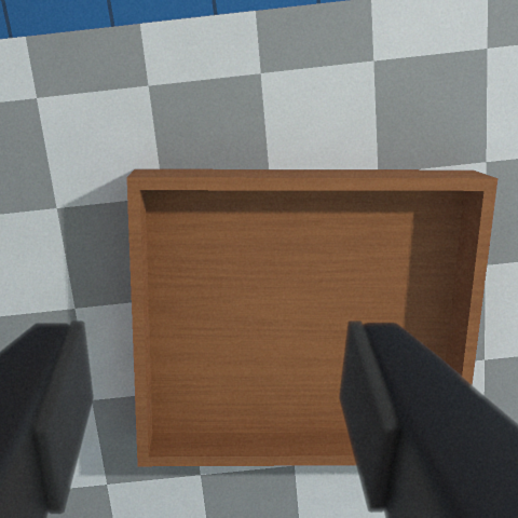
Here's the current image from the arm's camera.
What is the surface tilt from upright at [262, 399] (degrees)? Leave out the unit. 90
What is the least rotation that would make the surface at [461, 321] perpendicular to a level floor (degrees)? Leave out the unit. 0
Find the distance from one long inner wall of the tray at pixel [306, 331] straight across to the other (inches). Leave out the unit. 4
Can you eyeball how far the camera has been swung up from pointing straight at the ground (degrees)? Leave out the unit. 16
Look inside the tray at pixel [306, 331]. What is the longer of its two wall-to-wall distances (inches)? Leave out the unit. 5
